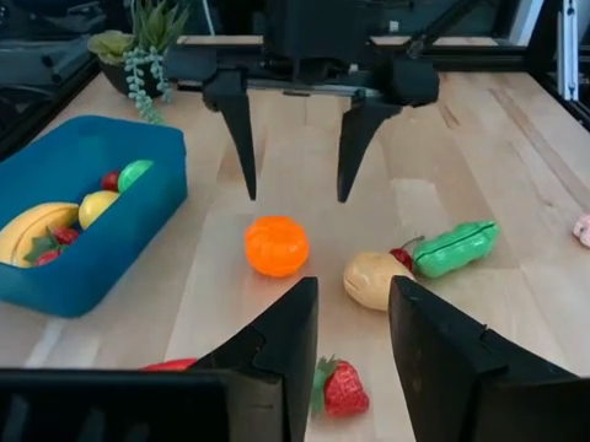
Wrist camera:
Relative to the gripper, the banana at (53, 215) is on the left.
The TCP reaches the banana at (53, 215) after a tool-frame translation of 23.8 cm left, 5.2 cm down and 22.3 cm forward.
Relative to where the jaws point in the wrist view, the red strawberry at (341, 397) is 11.8 cm down.
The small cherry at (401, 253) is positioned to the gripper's right.
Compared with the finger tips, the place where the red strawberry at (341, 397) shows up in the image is lower.
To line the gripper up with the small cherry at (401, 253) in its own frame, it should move 5.6 cm right and 7.7 cm down.
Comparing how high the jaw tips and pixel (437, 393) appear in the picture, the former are higher.
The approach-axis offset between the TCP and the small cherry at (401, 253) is 20.0 cm.
